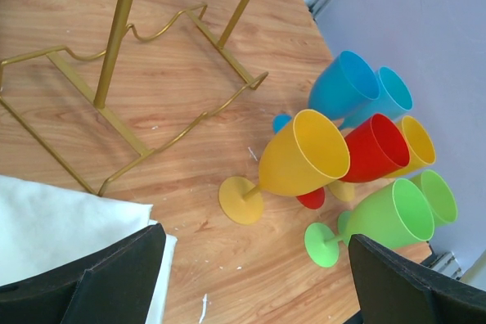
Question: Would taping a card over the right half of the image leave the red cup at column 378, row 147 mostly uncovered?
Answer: No

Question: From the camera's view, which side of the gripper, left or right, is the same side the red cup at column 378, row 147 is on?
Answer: Right

